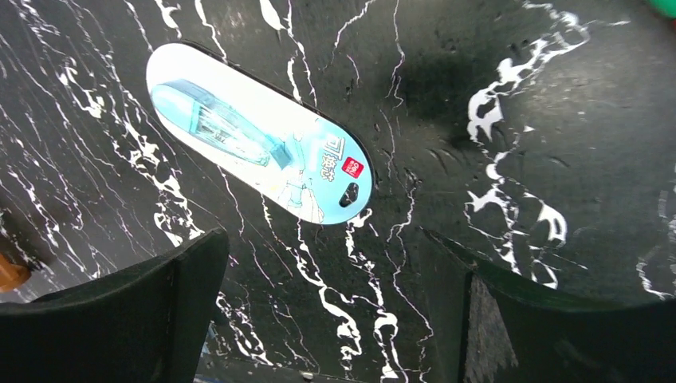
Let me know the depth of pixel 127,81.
About 9.6 inches.
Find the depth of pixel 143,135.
About 10.5 inches.
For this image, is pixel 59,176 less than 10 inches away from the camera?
No.
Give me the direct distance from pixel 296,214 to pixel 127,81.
About 6.0 inches.
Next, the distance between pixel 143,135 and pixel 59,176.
About 5.9 inches.
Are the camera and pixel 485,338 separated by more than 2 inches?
Yes.
